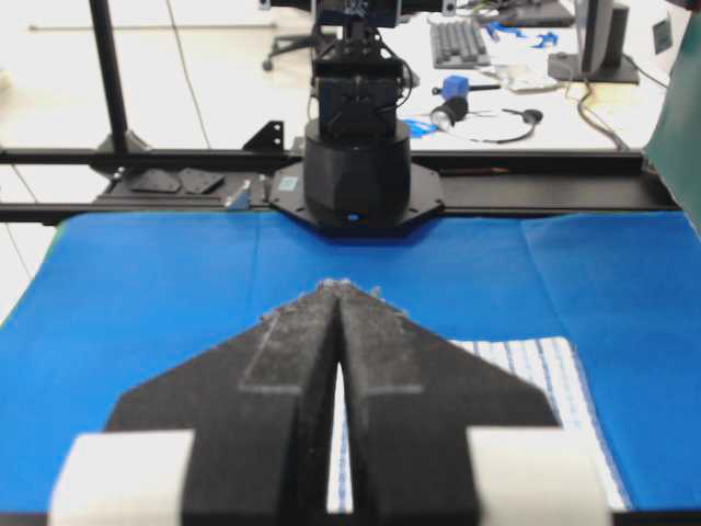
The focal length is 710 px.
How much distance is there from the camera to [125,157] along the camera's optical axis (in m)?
0.873

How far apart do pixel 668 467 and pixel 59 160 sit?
743mm

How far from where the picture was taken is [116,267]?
27.47 inches

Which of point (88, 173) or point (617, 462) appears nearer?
point (617, 462)

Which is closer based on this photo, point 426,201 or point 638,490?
point 638,490

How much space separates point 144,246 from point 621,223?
508 millimetres

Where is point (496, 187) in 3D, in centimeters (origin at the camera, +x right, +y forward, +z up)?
(17.8, 83.2, 10.0)

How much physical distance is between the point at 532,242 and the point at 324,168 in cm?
22.9

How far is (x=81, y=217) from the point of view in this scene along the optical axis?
2.532 feet

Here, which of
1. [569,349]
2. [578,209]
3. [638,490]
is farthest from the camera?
[578,209]

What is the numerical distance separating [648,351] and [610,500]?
0.576m

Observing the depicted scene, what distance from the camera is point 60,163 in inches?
34.80

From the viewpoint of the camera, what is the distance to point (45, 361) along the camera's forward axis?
0.579 m

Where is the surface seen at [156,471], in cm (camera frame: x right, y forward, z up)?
(-2.0, 7.8, -2.1)

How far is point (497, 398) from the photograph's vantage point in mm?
88

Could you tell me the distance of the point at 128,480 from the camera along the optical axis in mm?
78

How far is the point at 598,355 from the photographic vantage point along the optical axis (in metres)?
0.597

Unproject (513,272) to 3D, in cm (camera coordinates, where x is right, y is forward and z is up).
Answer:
(16.6, 70.0, 0.2)

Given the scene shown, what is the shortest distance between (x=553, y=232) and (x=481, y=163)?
0.161 m

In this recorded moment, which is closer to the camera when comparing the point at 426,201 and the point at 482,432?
the point at 482,432

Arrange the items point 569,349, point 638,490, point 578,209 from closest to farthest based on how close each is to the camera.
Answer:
point 638,490 < point 569,349 < point 578,209

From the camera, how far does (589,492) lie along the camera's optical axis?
3.10 inches

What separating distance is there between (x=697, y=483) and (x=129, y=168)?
2.276ft
